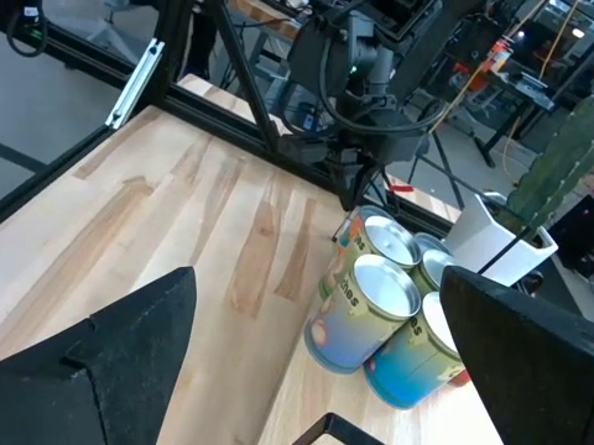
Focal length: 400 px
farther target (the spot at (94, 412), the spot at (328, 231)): spot at (328, 231)
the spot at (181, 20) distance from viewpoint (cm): 58.4
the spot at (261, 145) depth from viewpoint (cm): 69.0
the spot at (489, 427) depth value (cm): 43.4
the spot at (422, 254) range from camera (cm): 42.0
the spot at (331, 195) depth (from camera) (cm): 69.8
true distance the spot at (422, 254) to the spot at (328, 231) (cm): 21.2
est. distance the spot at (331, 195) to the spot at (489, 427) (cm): 40.3
